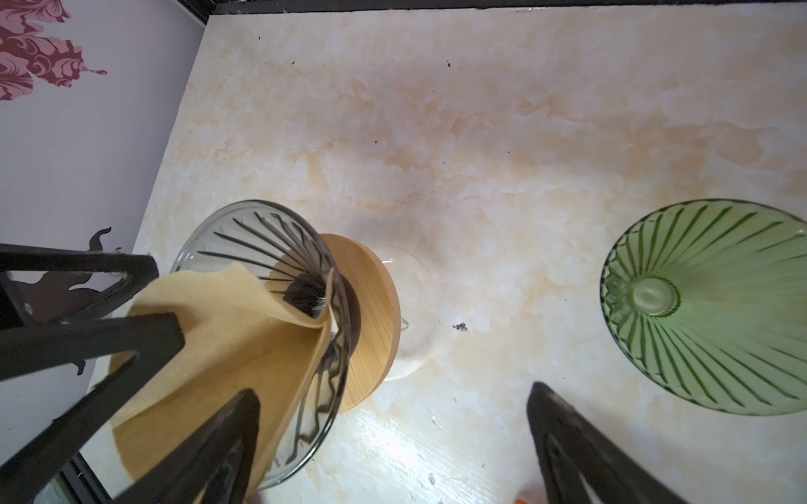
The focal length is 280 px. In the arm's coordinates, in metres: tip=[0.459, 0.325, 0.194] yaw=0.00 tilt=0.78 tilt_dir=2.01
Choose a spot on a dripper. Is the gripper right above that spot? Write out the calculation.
Dripper: at (253, 236)
Spot straight below the gripper: (464, 340)
Error right in the image ≈ -0.075 m
Error up in the image ≈ 0.061 m
Image right, in the arm's axes = (cos(yaw), sin(yaw)) = (cos(0.00), sin(0.00)) = (1.000, 0.000)
Image up, in the arm's axes = (-sin(yaw), cos(yaw)) = (0.000, 1.000)
Move = error right × image right + error up × image up = -0.075 × (1.000, 0.000) + 0.061 × (0.000, 1.000) = (-0.075, 0.061) m
Target = tip + move = (0.459, 0.325) + (-0.075, 0.061) = (0.384, 0.386) m
Distance to move = √((-0.075)² + 0.061²) = 0.097 m
Lined up (within 0.02 m)? 0.097 ≥ 0.02, so no
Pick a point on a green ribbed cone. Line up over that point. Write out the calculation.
Green ribbed cone: at (707, 305)
Spot straight below the gripper: (464, 340)
Error right in the image ≈ 0.162 m
Error up in the image ≈ 0.027 m
Image right, in the arm's axes = (cos(yaw), sin(yaw)) = (cos(0.00), sin(0.00)) = (1.000, 0.000)
Image up, in the arm's axes = (-sin(yaw), cos(yaw)) = (0.000, 1.000)
Move = error right × image right + error up × image up = 0.162 × (1.000, 0.000) + 0.027 × (0.000, 1.000) = (0.162, 0.027) m
Target = tip + move = (0.459, 0.325) + (0.162, 0.027) = (0.621, 0.352) m
Distance to move = √(0.162² + 0.027²) = 0.164 m
Lined up before the move (within 0.02 m)? 0.164 ≥ 0.02, so no
